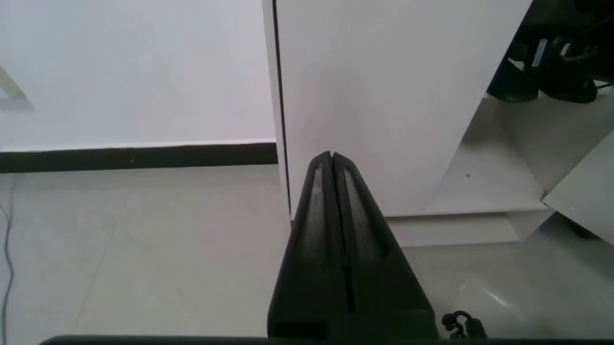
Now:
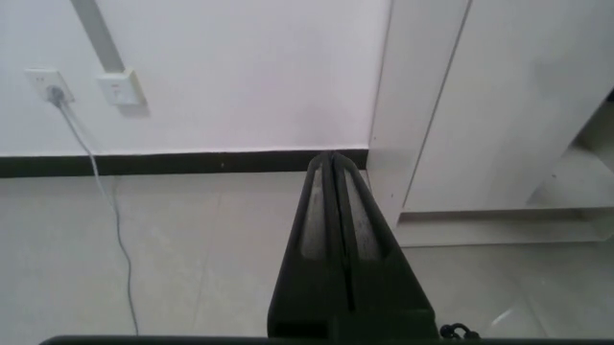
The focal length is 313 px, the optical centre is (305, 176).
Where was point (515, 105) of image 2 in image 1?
[368, 105]
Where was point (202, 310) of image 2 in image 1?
[79, 320]
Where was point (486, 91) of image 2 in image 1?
[324, 89]
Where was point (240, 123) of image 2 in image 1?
[134, 115]
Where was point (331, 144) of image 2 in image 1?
[241, 137]
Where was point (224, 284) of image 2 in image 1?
[108, 291]
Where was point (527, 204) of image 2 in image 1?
[429, 209]
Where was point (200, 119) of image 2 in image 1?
[89, 112]
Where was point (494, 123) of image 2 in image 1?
[350, 125]
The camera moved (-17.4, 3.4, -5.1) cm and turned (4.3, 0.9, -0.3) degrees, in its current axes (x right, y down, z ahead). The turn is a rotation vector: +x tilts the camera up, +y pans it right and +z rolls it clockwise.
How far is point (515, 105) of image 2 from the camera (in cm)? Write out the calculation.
Same point in image 1: (368, 105)
Lens distortion: small
With the camera's turn undone = (368, 105) rotated by (-4.3, -0.9, 0.3) degrees = (362, 130)
Disparity in x = 362 - 515 = -153 px
Pixels from centre = 362 - 305 = 57 px
Depth = (focal length * move right - pixels from centre * move ahead) / disparity = (313 * (-17.4) - 57 * (-5.1)) / (-153) = (-5446.2 - (-290.7)) / (-153) = -5155.5 / (-153) = 33.7 cm
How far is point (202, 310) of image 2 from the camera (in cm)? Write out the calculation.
Same point in image 1: (79, 320)
Lens distortion: small
With the camera's turn undone = (79, 320) rotated by (-4.3, -0.9, 0.3) degrees = (62, 350)
Disparity in x = 62 - 202 = -140 px
Pixels from centre = 62 - 305 = -243 px
Depth = (focal length * move right - pixels from centre * move ahead) / disparity = (313 * (-17.4) - (-243) * (-5.1)) / (-140) = (-5446.2 - 1239.3) / (-140) = -6685.5 / (-140) = 47.8 cm
